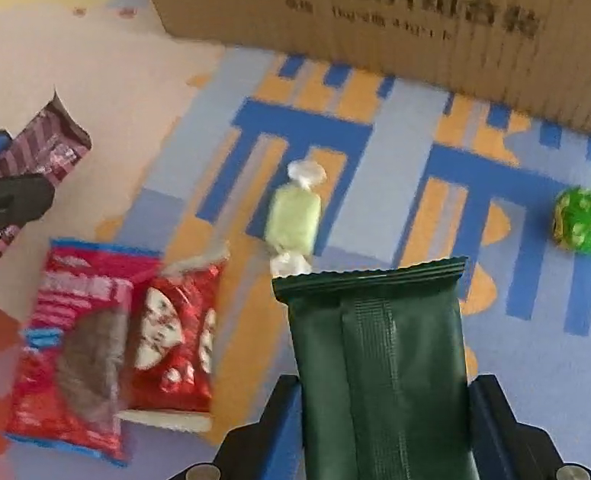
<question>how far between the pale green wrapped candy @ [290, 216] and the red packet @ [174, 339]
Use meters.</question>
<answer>Approximately 0.059 meters</answer>
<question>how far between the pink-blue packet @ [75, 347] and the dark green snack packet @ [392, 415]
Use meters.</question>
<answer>Approximately 0.113 meters</answer>
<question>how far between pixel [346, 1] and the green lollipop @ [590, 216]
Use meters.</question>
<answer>Approximately 0.125 meters</answer>
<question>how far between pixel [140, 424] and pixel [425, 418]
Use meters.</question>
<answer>Approximately 0.104 meters</answer>
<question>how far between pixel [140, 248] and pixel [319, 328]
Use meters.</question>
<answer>Approximately 0.099 meters</answer>
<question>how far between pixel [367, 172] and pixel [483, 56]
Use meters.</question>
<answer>Approximately 0.067 meters</answer>
